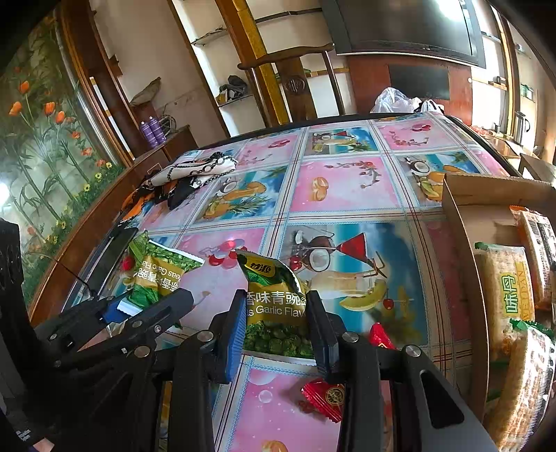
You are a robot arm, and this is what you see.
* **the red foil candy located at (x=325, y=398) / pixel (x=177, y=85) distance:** 185.3 centimeters.
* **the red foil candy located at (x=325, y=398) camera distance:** 10.3 centimeters.
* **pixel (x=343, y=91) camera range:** 114.1 centimeters.
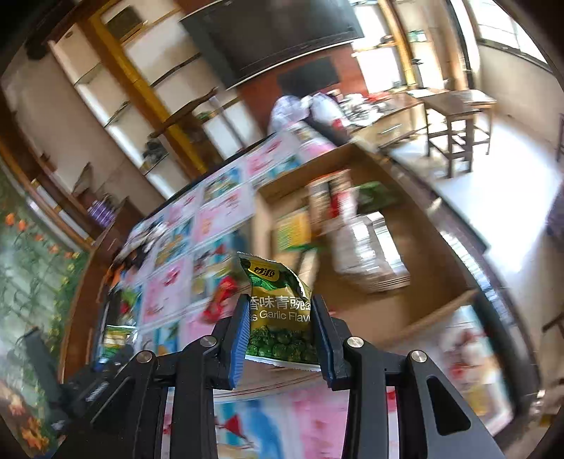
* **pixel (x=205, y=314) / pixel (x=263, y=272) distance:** 23.3 centimeters.
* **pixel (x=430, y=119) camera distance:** 106.8 centimeters.
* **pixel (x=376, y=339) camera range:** 18.0 centimeters.
